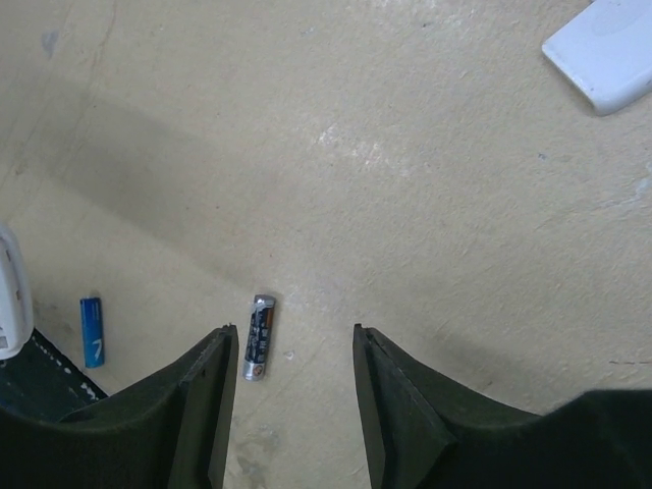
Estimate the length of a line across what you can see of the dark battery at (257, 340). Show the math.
Real size ≈ 4.3 cm
Edge pixels: (252, 380), (265, 294)
Size in the image = √((265 − 252)² + (380 − 294)²) = 87 px
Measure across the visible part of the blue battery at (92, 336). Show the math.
Real size ≈ 4.2 cm
Edge pixels: (90, 297), (94, 366)
Size in the image = √((94 − 90)² + (366 − 297)²) = 69 px
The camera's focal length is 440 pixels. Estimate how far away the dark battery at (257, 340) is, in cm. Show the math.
Depth = focal length × real size ÷ size in the image = 440 × 4.3 ÷ 87 = 21.7 cm
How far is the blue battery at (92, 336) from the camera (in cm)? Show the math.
Depth = focal length × real size ÷ size in the image = 440 × 4.2 ÷ 69 = 26.8 cm
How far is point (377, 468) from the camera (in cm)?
11.0
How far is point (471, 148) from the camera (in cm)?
17.7
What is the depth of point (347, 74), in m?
0.198
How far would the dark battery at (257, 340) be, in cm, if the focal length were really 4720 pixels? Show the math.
Depth = focal length × real size ÷ size in the image = 4720 × 4.3 ÷ 87 = 233.3 cm
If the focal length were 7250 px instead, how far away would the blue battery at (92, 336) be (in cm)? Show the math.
Depth = focal length × real size ÷ size in the image = 7250 × 4.2 ÷ 69 = 441.3 cm
